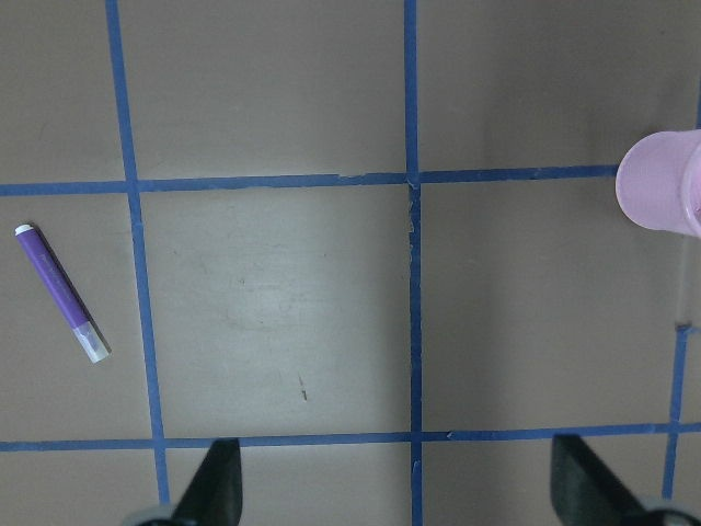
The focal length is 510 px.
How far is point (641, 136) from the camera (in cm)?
42.5
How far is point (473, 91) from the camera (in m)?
0.419
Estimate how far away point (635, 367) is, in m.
0.462
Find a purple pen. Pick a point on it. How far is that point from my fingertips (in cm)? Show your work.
Where the fingertips would meet: pixel (392, 447), depth ≈ 16.0 cm
Purple pen: pixel (30, 240), depth ≈ 43.3 cm
Ahead = object depth - fingertip depth = 43.3 - 16.0 = 27.3 cm
Right of the fingertips ≈ -28.9 cm
Down from the fingertips ≈ -7.8 cm
Distance = √(ahead² + right² + down²) = √(27.3² + (-28.9)² + (-7.8)²) = 40.5 cm
